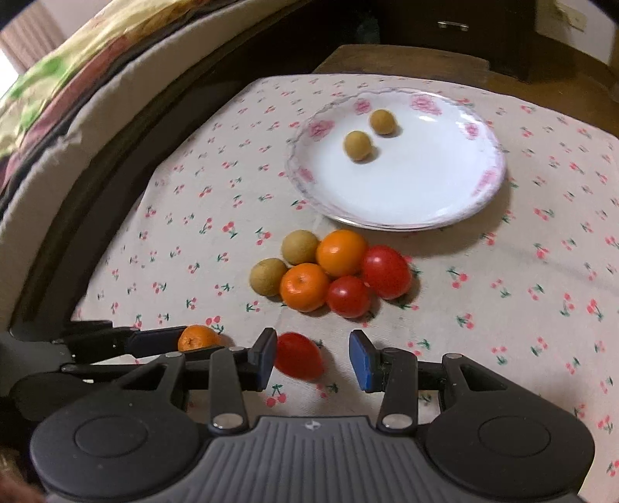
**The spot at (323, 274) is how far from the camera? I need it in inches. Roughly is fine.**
around 8 in

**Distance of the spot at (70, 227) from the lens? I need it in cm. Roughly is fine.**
around 26 cm

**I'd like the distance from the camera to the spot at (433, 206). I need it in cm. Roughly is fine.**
around 21 cm

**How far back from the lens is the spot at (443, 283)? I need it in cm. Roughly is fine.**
around 19 cm

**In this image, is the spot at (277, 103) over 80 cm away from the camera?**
no

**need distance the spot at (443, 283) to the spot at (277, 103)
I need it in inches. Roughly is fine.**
around 13 in

